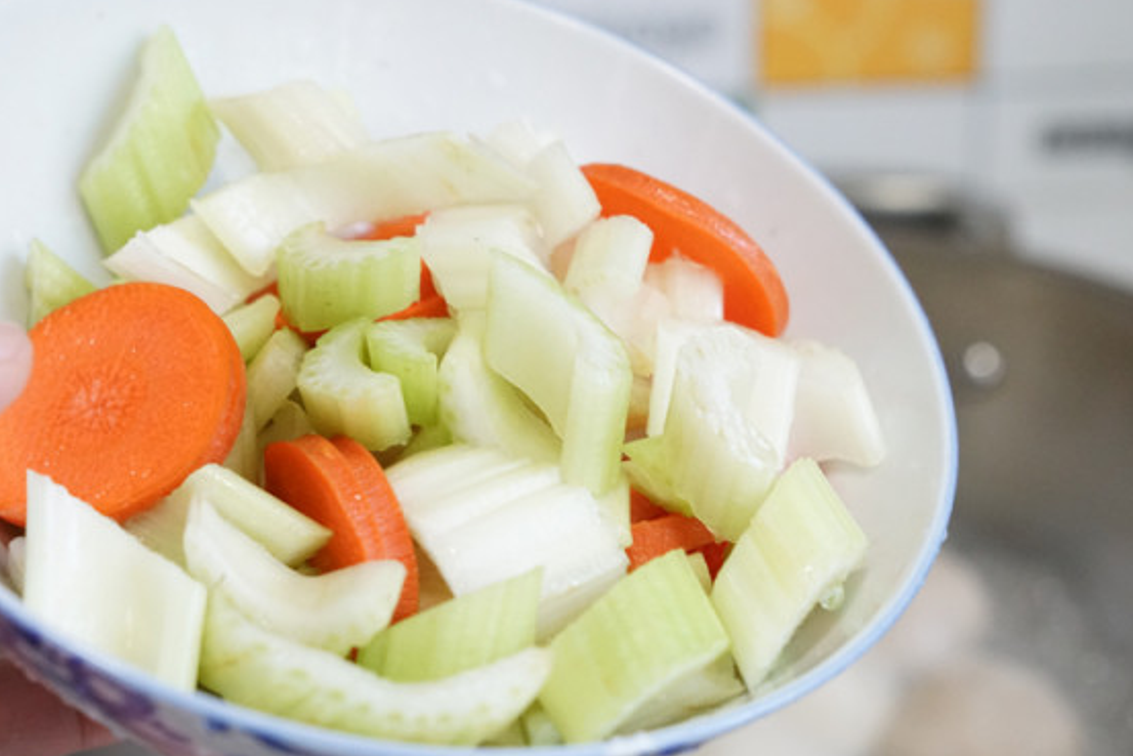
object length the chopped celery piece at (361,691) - 4 cm
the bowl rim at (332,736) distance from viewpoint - 30 cm
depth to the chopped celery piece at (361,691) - 31 cm
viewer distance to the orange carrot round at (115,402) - 34 cm
